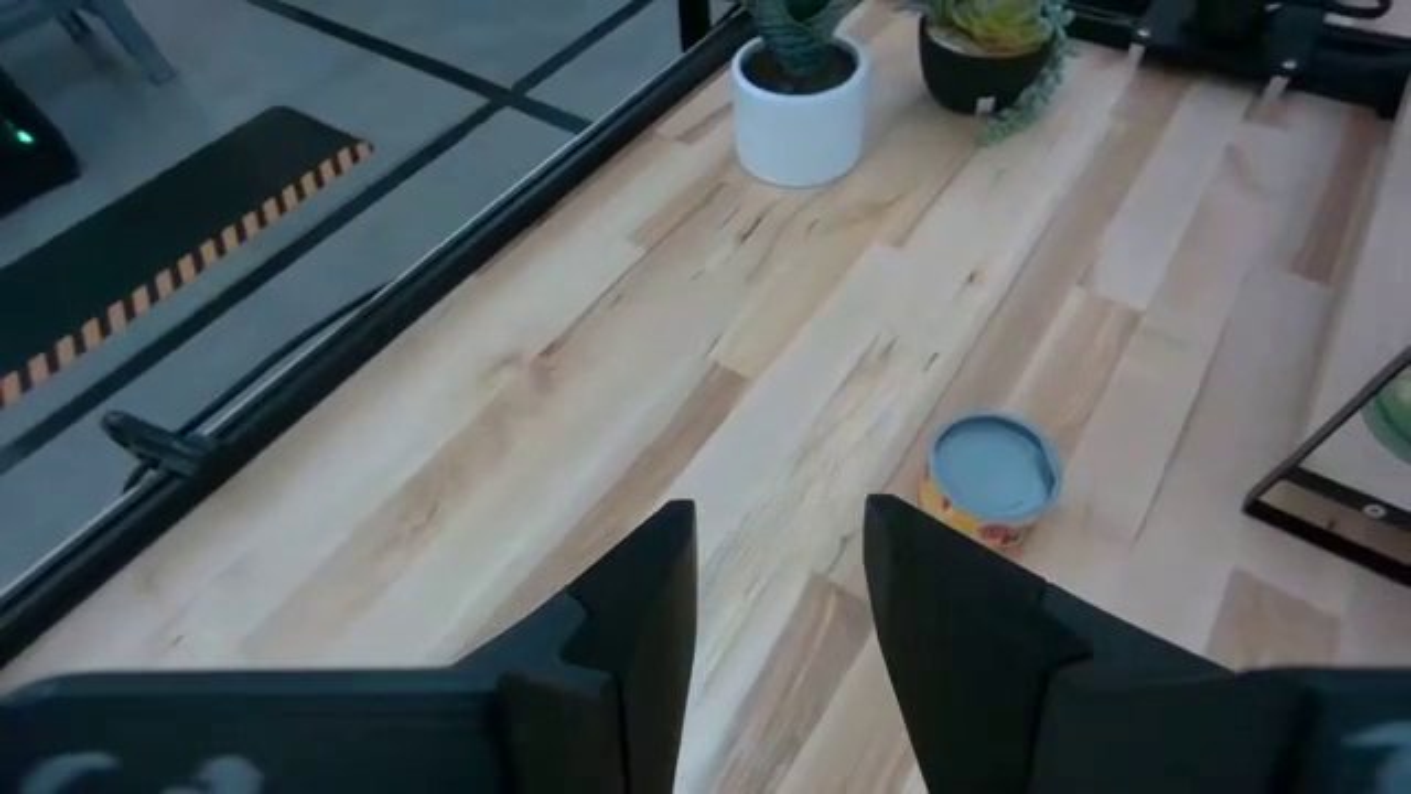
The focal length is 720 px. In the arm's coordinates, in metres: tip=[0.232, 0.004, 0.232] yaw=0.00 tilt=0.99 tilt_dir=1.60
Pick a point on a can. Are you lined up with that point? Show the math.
Can: pixel (993, 484)
Where the gripper would land if lowered straight down: (758, 789)
Offset right in the picture ≈ 0.122 m
Offset up in the picture ≈ 0.132 m
Picture right, in the arm's axes = (cos(yaw), sin(yaw)) = (cos(0.00), sin(0.00)) = (1.000, 0.000)
Picture up, in the arm's axes = (-sin(yaw), cos(yaw)) = (0.000, 1.000)
Move = offset right · picture right + offset up · picture up = 0.122 · (1.000, 0.000) + 0.132 · (0.000, 1.000) = (0.122, 0.132) m
Goal = tip + move = (0.232, 0.004) + (0.122, 0.132) = (0.354, 0.136) m
Distance to move = √(0.122² + 0.132²) = 0.180 m
Lined up (within 0.02 m)? 0.180 ≥ 0.02, so no
